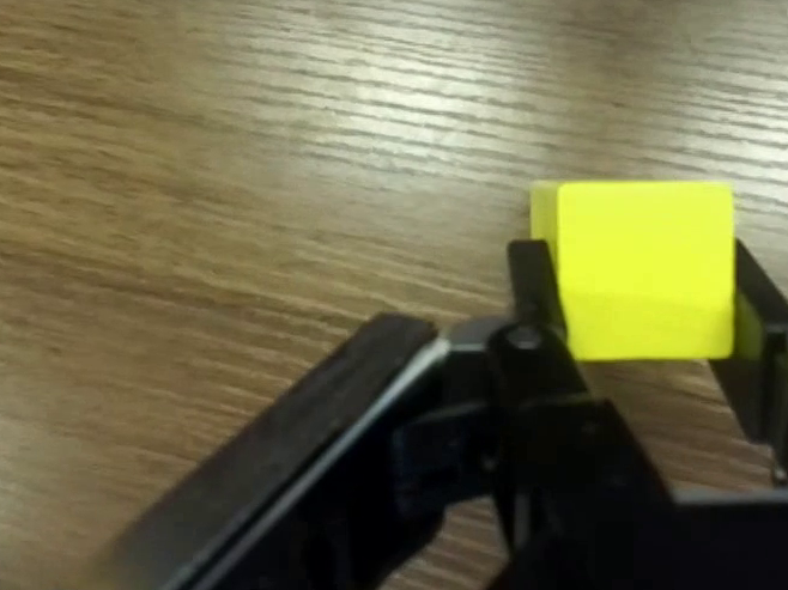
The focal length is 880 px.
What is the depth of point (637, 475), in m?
0.091
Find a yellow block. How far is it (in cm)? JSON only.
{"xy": [637, 233], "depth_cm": 15.3}
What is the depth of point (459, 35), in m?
0.240
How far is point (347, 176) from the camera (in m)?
0.238
